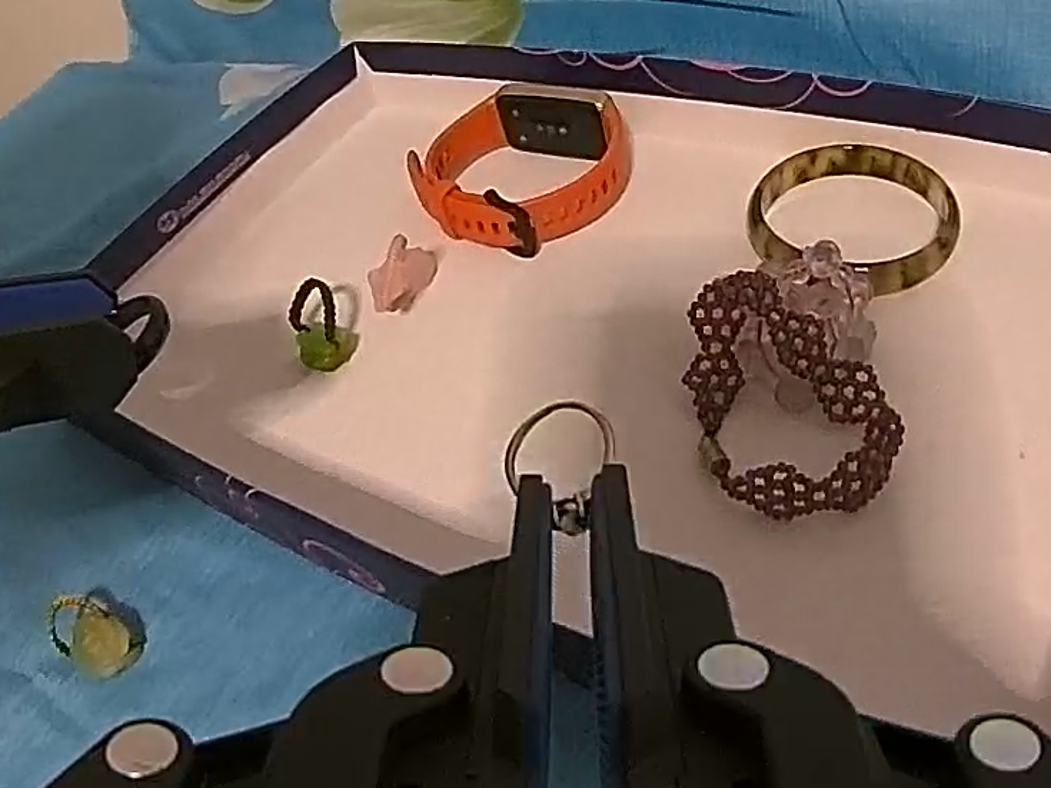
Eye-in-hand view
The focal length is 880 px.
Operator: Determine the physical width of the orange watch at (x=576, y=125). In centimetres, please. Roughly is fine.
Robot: approx. 7 cm
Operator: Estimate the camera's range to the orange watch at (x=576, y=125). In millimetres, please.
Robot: approx. 287 mm
